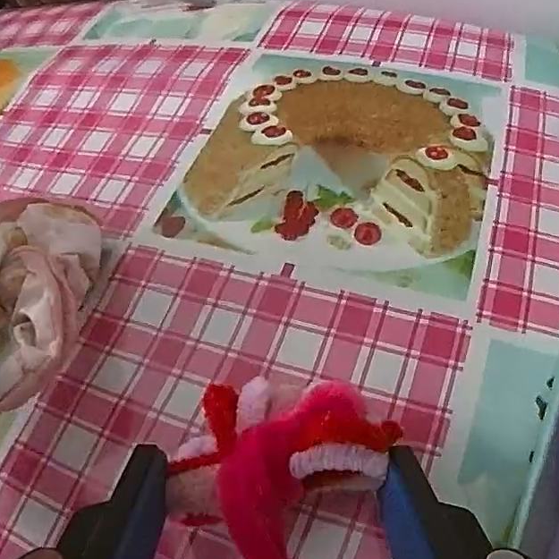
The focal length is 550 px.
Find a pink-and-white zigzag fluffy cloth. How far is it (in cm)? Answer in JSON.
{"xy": [274, 443], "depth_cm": 10.9}
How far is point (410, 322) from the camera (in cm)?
15.9
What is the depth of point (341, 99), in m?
0.217
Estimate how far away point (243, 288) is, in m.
0.176
